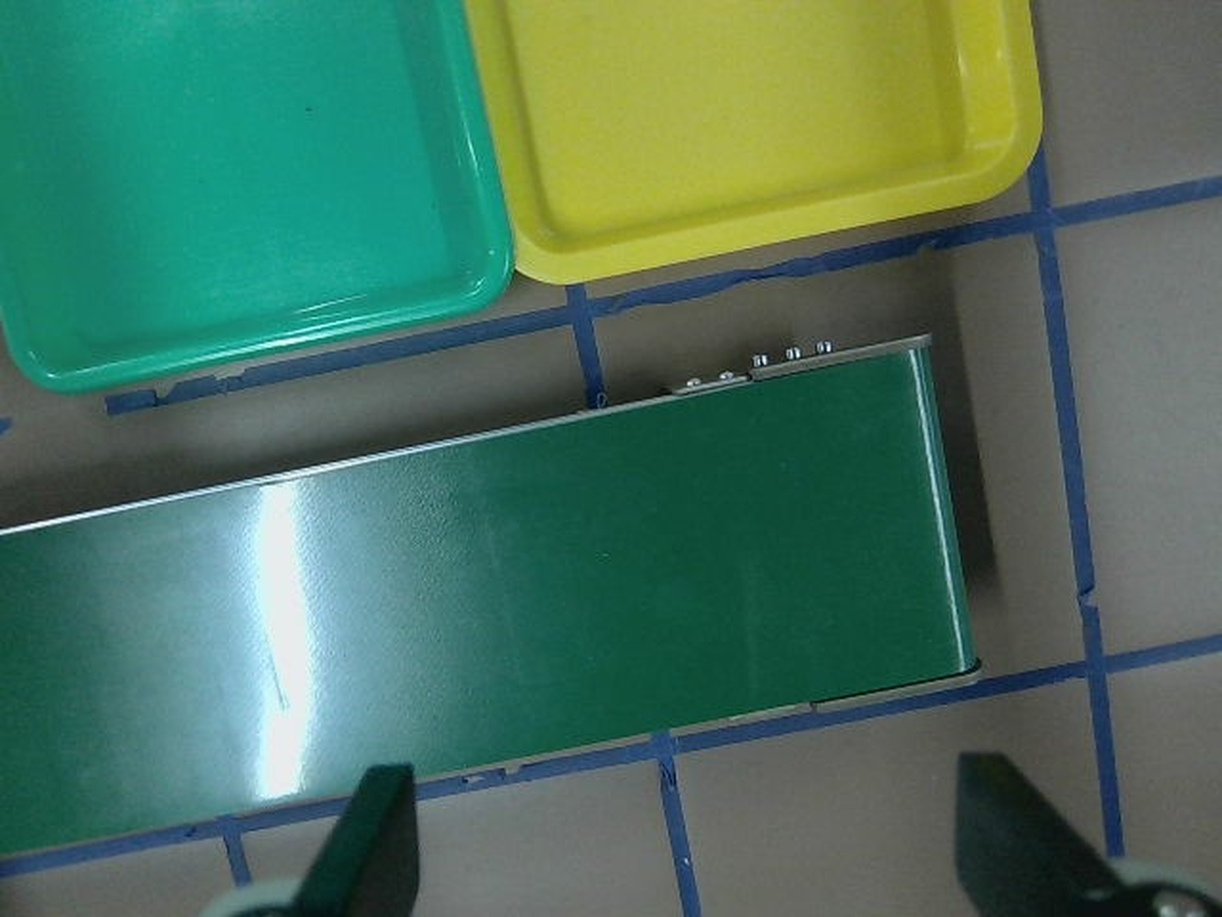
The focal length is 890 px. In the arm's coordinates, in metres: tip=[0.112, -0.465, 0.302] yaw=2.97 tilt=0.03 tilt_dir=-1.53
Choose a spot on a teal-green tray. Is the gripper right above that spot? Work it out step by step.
Teal-green tray: at (239, 180)
Spot straight below the gripper: (647, 547)
Offset right in the picture ~ -0.197 m
Offset up in the picture ~ 0.177 m
Picture right, in the arm's axes = (cos(yaw), sin(yaw)) = (cos(2.97), sin(2.97)) = (-0.985, 0.171)
Picture up, in the arm's axes = (-sin(yaw), cos(yaw)) = (-0.171, -0.985)
Move = offset right * picture right + offset up * picture up = -0.197 * (-0.985, 0.171) + 0.177 * (-0.171, -0.985) = (0.164, -0.208) m
New position = tip + move = (0.112, -0.465) + (0.164, -0.208) = (0.276, -0.673) m
Distance to move = sqrt(0.164**2 + (-0.208)**2) = 0.265 m
Lined up (within 0.02 m)? 0.265 >= 0.02, so no
